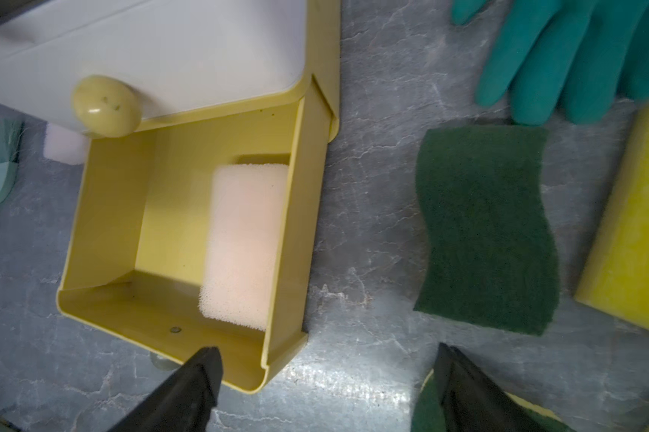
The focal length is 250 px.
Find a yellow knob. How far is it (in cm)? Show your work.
Position in the image: (105, 102)
Edge pixels: (97, 133), (115, 79)
Apparent span = sqrt((115 - 97)^2 + (133 - 79)^2) = 57 px
Physical span ≈ 2.8 cm
Depth = focal length * physical span / apparent span = 250 * 2.8 / 57 = 12.3 cm
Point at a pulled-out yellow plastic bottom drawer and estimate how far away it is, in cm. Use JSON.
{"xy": [136, 258], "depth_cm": 25.8}
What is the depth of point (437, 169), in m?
0.160
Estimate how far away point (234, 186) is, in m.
0.196
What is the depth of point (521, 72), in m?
0.159
